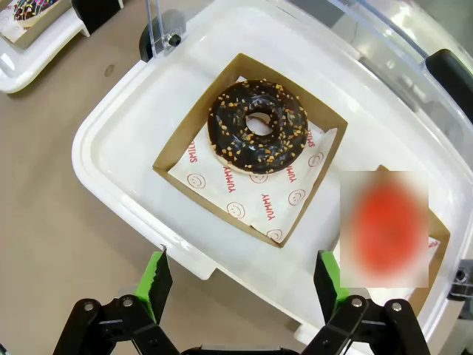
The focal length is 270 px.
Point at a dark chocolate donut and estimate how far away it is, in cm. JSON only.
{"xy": [248, 151], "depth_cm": 22.1}
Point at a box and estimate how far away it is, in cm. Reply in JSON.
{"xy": [244, 66], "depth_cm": 24.8}
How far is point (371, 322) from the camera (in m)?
0.083
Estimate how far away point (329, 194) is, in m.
0.262
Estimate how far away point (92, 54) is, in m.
0.259
